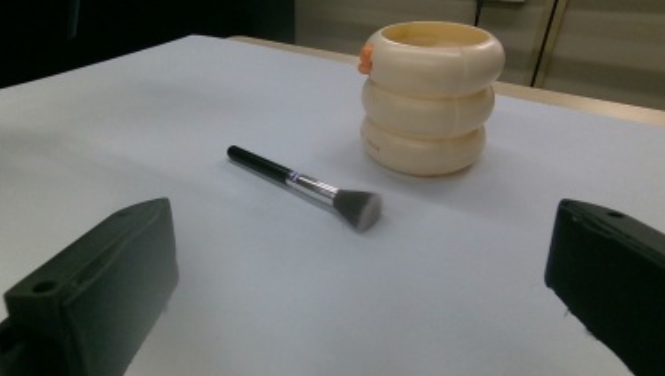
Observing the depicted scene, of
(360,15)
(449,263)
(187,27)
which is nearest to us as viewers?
(449,263)

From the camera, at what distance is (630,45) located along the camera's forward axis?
3.993 feet

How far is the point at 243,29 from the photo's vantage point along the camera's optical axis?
1.262 metres

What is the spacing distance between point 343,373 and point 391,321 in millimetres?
37

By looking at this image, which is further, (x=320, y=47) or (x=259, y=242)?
(x=320, y=47)

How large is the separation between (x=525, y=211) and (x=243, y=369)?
8.18 inches

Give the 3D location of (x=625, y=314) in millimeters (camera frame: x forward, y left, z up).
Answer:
(67, -51, -22)

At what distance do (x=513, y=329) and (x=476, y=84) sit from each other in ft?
0.514

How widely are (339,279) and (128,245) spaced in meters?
0.168

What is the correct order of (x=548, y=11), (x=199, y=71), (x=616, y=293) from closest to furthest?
(x=616, y=293) < (x=199, y=71) < (x=548, y=11)

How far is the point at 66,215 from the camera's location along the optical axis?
0.273 metres

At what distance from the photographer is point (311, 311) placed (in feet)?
0.671

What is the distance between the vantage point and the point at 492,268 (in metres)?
0.226

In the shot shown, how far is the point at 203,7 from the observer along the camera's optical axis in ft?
3.638

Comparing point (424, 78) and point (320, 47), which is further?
point (320, 47)

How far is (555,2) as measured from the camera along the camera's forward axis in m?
1.261

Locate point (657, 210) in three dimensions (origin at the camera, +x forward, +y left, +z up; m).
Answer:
(0.267, -0.223, -0.015)

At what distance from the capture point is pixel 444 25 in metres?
0.311

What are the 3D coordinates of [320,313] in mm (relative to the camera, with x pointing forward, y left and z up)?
(203, 7, -66)

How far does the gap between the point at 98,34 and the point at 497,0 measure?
4.091 ft

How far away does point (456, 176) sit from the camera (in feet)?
1.005

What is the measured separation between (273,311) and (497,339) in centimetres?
11.3

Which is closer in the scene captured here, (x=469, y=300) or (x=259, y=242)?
(x=469, y=300)
